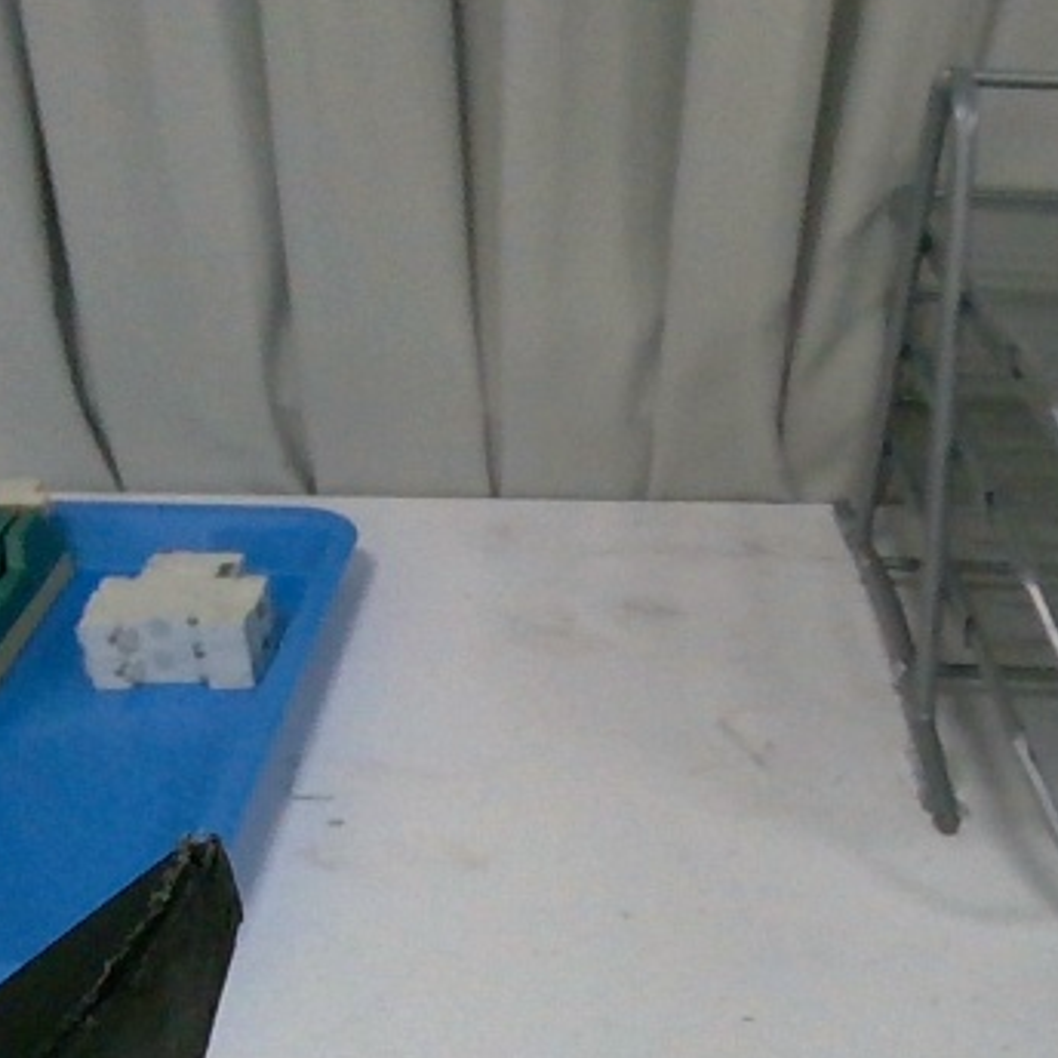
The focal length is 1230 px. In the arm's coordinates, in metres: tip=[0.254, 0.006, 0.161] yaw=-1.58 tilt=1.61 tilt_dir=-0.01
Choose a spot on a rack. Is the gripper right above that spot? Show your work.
Rack: at (945, 459)
Spot straight below the gripper: below the picture
Offset right in the picture: about 0.138 m
Offset up in the picture: about 0.394 m
Picture right, in the arm's axes = (cos(yaw), sin(yaw)) = (cos(-1.58), sin(-1.58)) = (-0.009, -1.000)
Picture up, in the arm's axes = (-sin(yaw), cos(yaw)) = (1.000, -0.009)
Move = offset right * picture right + offset up * picture up = 0.138 * (-0.009, -1.000) + 0.394 * (1.000, -0.009) = (0.393, -0.142) m
Target = tip + move = (0.254, 0.006) + (0.393, -0.142) = (0.647, -0.136) m
Length of the move = sqrt(0.393^2 + (-0.142)^2) = 0.418 m
Lined up (within 0.02 m)? 0.418 >= 0.02, so no
